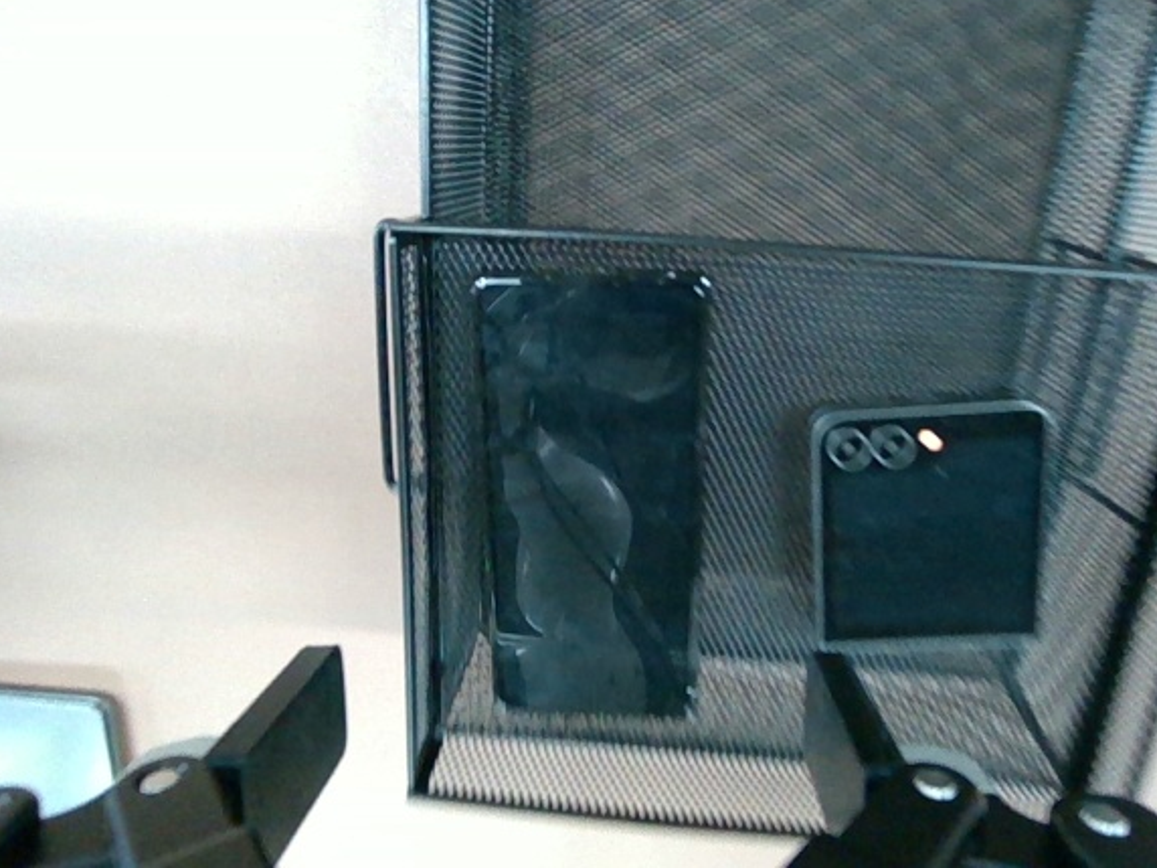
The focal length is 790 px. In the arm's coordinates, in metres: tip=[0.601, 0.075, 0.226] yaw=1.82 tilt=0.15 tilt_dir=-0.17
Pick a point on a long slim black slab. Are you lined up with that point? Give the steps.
Long slim black slab: at (593, 492)
Spot straight below the gripper: (624, 451)
Error right in the picture ≈ -0.012 m
Error up in the picture ≈ -0.016 m
Picture right, in the arm's axes = (cos(yaw), sin(yaw)) = (cos(1.82), sin(1.82)) = (-0.247, 0.969)
Picture up, in the arm's axes = (-sin(yaw), cos(yaw)) = (-0.969, -0.247)
Move = error right · picture right + error up · picture up = -0.012 · (-0.247, 0.969) + (-0.016) · (-0.969, -0.247) = (0.018, -0.008) m
Target = tip + move = (0.601, 0.075) + (0.018, -0.008) = (0.619, 0.067) m
Length of the move = √(0.018² + (-0.008)²) = 0.01970 m
Lined up (within 0.02 m)? 0.01970 < 0.02, so yes
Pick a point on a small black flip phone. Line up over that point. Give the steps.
Small black flip phone: at (933, 527)
Spot straight below the gripper: (624, 451)
Error right in the picture ≈ 0.100 m
Error up in the picture ≈ -0.007 m
Picture right, in the arm's axes = (cos(yaw), sin(yaw)) = (cos(1.82), sin(1.82)) = (-0.247, 0.969)
Picture up, in the arm's axes = (-sin(yaw), cos(yaw)) = (-0.969, -0.247)
Move = error right · picture right + error up · picture up = 0.100 · (-0.247, 0.969) + (-0.007) · (-0.969, -0.247) = (-0.018, 0.099) m
Target = tip + move = (0.601, 0.075) + (-0.018, 0.099) = (0.583, 0.174) m
Length of the move = √((-0.018)² + 0.099²) = 0.101 m
Lined up to begin with (within 0.02 m)? 0.101 ≥ 0.02, so no
